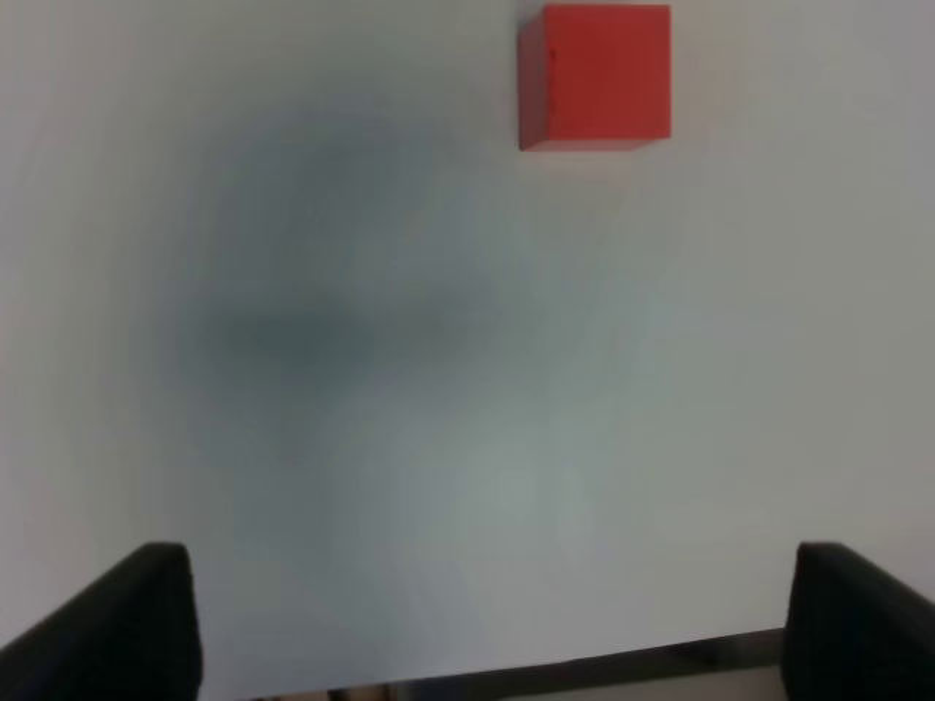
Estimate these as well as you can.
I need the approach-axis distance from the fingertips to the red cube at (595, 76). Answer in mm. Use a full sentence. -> The forward distance from the fingertips along the tool axis to the red cube at (595, 76) is 194 mm.
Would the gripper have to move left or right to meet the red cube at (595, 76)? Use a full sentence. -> Aligning the TCP with the red cube at (595, 76) requires a shift to the right.
